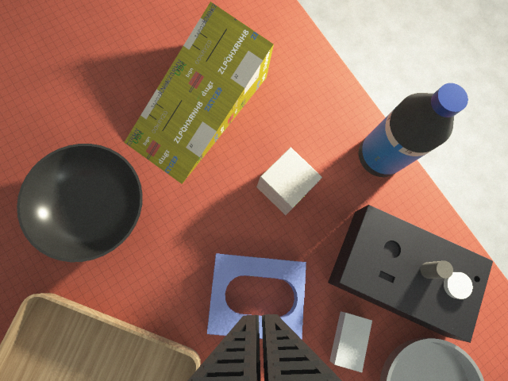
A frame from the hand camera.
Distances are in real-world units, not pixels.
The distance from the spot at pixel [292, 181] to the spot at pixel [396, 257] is 5.9 inches.
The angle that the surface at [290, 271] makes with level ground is 0 deg.
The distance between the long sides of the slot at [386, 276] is 0.3 inches.
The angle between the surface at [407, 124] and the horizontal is 61 deg.
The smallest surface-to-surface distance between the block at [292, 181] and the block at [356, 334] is 5.4 inches.
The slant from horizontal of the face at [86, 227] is 1 deg.
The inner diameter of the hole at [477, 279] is 0.3 inches.
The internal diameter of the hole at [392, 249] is 0.8 inches.
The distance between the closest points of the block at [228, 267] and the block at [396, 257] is 1.3 inches.
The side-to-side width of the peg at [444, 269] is 0.7 inches.
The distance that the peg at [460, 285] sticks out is 0.3 inches.
